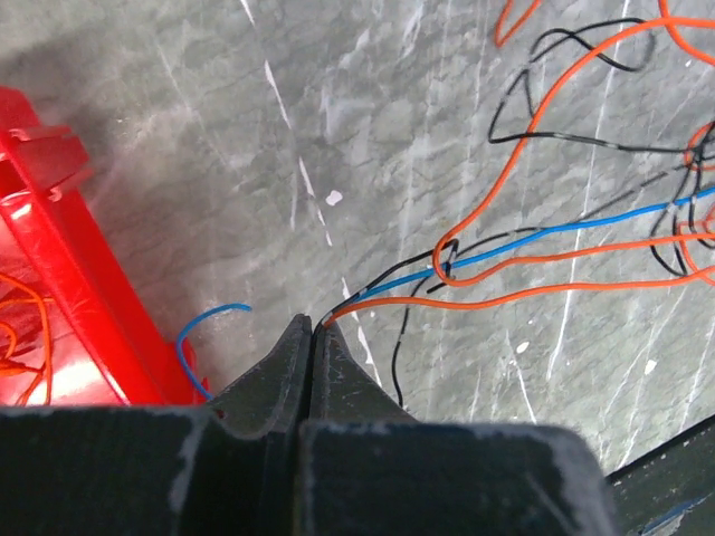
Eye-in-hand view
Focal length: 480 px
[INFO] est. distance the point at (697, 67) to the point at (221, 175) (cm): 25
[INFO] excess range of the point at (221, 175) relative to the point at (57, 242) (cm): 8
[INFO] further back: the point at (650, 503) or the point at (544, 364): point at (650, 503)
